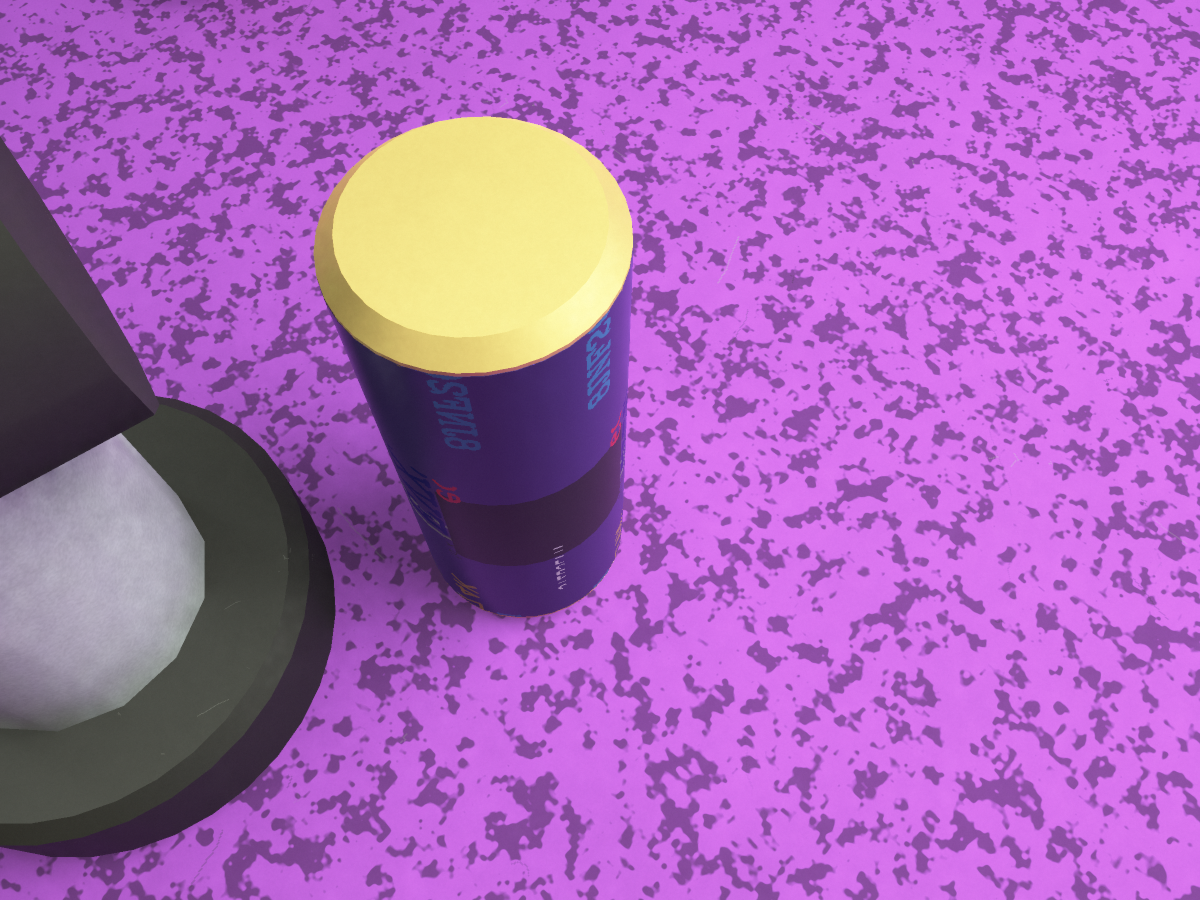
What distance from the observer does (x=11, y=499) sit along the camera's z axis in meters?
0.169

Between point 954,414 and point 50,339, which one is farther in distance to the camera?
point 954,414

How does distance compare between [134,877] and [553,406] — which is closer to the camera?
[553,406]

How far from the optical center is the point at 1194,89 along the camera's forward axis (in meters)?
0.361

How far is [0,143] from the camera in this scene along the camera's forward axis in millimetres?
178

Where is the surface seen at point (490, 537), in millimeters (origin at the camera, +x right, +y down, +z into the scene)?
(-23, 19, 222)

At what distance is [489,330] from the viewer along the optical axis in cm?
15.9

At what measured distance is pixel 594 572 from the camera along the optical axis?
0.265 m

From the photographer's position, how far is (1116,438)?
11.83 inches

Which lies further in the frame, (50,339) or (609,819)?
(609,819)

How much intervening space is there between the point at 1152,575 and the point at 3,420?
274 mm

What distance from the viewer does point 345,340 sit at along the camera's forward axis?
17.1cm

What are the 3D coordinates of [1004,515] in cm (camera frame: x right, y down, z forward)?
(11.3, 1.8, 29.0)

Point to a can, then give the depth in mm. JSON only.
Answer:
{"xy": [492, 347], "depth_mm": 159}

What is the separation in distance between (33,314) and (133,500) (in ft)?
0.303

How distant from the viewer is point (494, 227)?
168mm

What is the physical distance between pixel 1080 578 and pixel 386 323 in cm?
21.1

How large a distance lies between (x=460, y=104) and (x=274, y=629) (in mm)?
203
